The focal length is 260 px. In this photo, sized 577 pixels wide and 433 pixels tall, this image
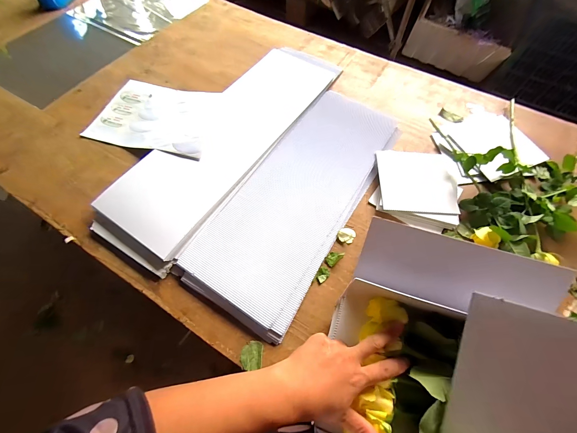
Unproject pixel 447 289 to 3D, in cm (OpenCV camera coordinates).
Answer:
(18.8, 8.6, 30.8)

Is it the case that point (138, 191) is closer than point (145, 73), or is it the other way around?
point (138, 191)

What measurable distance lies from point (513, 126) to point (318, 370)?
2.585 ft

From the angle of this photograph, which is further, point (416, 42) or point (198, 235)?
point (416, 42)

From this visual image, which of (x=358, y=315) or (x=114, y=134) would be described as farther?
(x=114, y=134)

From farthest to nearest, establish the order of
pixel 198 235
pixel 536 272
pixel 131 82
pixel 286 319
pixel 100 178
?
1. pixel 131 82
2. pixel 100 178
3. pixel 198 235
4. pixel 286 319
5. pixel 536 272

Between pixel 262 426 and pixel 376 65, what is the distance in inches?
35.73

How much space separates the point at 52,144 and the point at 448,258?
83.6 centimetres

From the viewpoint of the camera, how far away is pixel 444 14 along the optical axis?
1.640 m

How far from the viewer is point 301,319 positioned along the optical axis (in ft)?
1.499

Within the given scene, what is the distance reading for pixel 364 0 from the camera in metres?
1.705

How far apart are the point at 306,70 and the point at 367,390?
2.442 ft

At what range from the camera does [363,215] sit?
1.812 feet

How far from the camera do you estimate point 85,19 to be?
887mm

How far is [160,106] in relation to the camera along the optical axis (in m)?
0.680

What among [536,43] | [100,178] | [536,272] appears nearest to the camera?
[536,272]

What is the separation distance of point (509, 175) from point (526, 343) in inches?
18.87

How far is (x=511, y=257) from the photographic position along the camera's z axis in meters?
0.283

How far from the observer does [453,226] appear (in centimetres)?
53.6

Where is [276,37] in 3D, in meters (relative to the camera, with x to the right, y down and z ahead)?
(-0.037, -0.582, 0.847)

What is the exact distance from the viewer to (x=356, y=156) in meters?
0.618

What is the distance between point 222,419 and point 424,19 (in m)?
2.241

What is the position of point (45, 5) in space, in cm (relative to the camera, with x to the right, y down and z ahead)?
(-76.8, -66.6, 82.4)
